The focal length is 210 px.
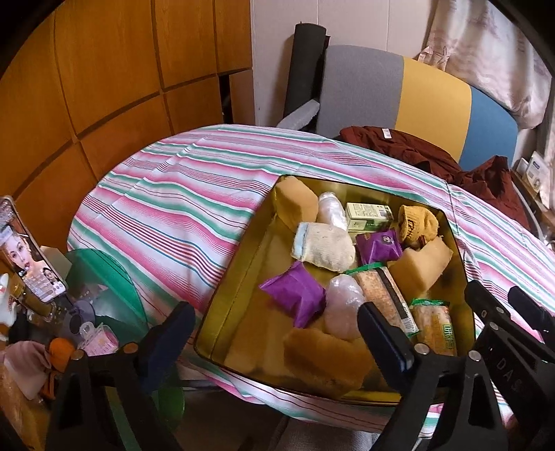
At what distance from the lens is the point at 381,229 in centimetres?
29.1

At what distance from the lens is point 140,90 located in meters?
0.473

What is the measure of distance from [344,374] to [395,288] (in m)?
0.133

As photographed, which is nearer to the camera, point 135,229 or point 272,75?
point 135,229

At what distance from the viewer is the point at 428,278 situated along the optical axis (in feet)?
0.638

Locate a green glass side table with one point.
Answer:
(104,277)

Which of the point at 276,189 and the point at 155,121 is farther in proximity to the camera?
the point at 155,121

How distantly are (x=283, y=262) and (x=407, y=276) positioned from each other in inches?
6.15

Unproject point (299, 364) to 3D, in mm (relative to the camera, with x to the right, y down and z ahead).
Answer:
(18, 88, 136)

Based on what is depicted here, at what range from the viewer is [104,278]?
256 millimetres

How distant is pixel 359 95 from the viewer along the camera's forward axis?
2.481ft

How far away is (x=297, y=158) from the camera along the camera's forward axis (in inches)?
17.52

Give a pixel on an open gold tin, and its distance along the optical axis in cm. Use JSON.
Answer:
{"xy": [242, 264], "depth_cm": 23.5}

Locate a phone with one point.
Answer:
(30, 264)

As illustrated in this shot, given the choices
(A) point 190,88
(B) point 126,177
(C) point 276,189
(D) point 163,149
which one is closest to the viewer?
(C) point 276,189

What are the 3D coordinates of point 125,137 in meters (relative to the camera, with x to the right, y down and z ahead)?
(-0.500, -0.350, 0.514)

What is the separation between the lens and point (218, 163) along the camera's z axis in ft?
1.442

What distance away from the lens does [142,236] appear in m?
0.301

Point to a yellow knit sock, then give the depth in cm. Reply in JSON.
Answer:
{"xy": [416, 219], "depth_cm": 24.1}

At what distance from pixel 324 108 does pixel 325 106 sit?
0.012 m

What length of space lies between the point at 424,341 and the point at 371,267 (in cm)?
11.4
